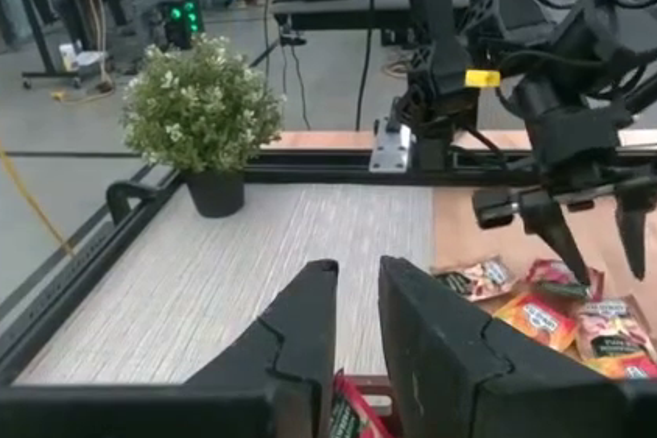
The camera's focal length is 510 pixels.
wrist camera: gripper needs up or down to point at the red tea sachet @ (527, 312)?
down
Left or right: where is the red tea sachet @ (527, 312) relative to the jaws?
right
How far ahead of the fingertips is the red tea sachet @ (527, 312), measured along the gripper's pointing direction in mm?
287 millimetres
